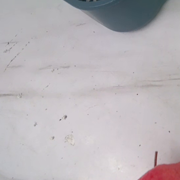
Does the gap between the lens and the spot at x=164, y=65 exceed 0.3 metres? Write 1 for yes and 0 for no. 0
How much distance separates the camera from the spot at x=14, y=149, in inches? 11.3 inches
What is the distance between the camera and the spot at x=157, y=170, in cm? 13.9 centimetres
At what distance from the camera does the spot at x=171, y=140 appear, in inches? 7.3 inches
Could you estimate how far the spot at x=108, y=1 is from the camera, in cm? 18.2 centimetres
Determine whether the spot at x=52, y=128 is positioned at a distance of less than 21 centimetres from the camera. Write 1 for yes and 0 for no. 0
